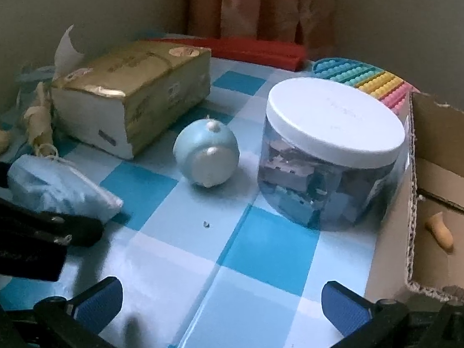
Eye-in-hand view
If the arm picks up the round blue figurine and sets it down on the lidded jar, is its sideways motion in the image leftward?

no

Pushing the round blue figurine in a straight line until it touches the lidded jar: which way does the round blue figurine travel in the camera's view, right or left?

right

